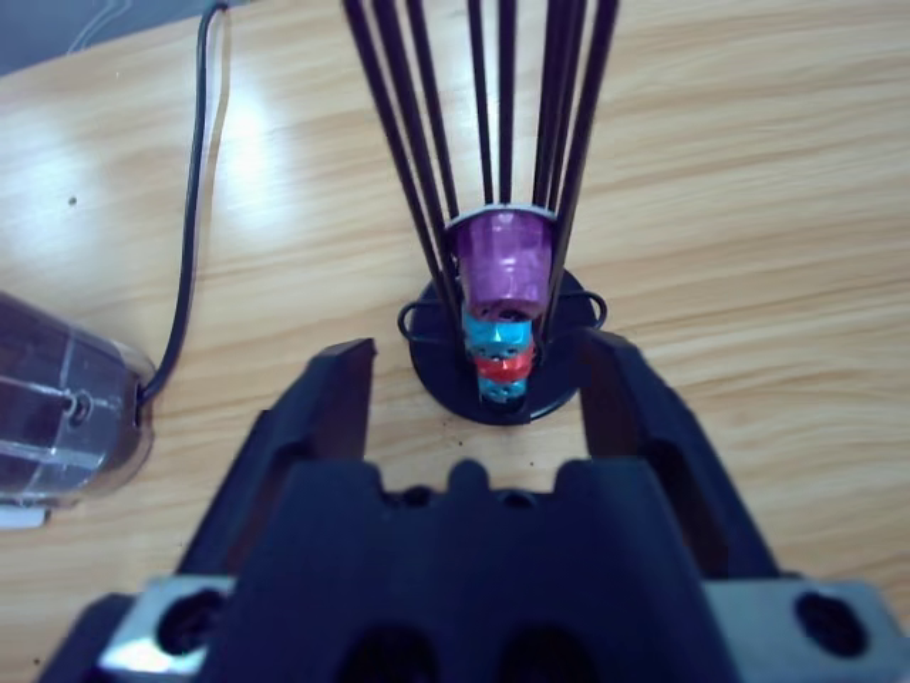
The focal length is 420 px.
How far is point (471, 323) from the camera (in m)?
0.14
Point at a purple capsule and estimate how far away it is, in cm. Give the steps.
Location: (504, 245)
Edges: (459, 266), (550, 266)
Apparent span = 550 - 459 = 91 px
Real span ≈ 2.6 cm
Depth = focal length × real span / apparent span = 420 × 2.6 / 91 = 12.0 cm
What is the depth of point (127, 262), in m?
0.29
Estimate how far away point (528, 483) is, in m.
0.23
